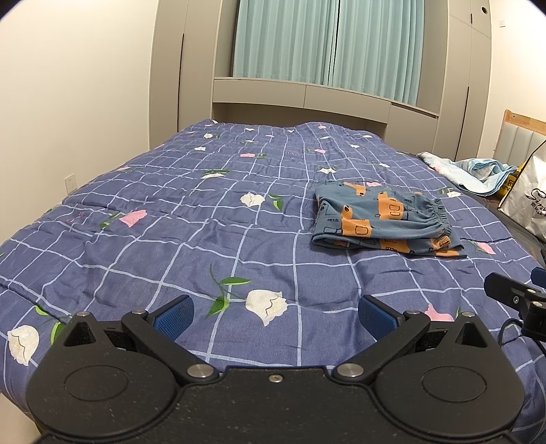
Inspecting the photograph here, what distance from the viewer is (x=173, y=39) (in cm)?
143.0

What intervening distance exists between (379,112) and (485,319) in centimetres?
192.2

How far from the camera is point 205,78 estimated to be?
1.62 meters

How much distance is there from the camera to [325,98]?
66.49 inches

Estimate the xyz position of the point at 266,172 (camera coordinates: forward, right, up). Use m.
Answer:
(0.575, -0.022, 0.146)

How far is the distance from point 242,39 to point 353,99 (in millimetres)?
1183

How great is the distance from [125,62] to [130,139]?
1.955 ft

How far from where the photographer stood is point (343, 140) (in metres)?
1.04

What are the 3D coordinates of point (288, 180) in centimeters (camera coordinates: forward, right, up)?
(54.0, 2.7, 11.9)

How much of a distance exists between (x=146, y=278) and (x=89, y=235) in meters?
0.15

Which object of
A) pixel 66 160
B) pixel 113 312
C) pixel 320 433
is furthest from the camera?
pixel 66 160

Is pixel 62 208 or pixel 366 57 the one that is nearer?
pixel 62 208

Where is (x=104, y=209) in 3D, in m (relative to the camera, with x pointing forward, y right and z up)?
(0.361, -0.290, 0.045)

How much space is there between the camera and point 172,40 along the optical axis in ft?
4.71

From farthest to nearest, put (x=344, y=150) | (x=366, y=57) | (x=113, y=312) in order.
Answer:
1. (x=366, y=57)
2. (x=344, y=150)
3. (x=113, y=312)

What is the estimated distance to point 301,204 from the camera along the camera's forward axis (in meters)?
0.43

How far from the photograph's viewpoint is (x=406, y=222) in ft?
1.06

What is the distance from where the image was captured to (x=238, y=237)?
1.077ft

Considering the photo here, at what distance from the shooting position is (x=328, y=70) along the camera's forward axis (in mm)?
1929

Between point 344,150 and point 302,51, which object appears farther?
point 302,51

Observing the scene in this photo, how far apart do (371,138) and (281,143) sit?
54.4 cm

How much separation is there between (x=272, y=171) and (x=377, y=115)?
1.59 metres

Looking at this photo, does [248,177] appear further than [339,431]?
Yes
